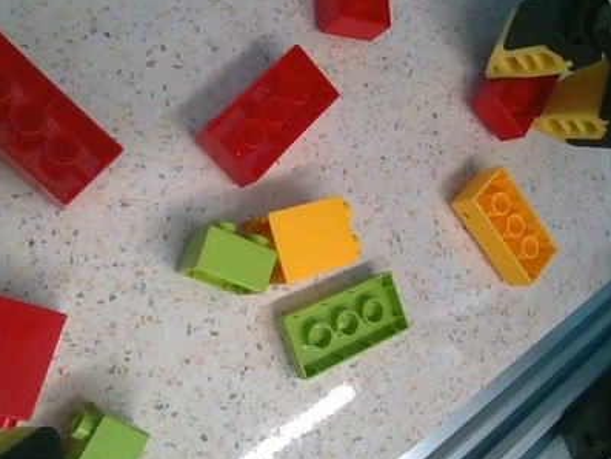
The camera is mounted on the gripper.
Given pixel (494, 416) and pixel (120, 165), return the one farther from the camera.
Pixel (494, 416) lies farther out.
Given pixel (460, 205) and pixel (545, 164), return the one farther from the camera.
Pixel (545, 164) lies farther out.
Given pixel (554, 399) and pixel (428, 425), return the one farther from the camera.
Pixel (554, 399) lies farther out.
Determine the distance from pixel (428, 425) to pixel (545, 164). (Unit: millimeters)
About 185 millimeters.
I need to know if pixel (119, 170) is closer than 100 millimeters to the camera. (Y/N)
N
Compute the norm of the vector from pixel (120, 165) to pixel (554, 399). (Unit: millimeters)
The distance is about 293 millimeters.
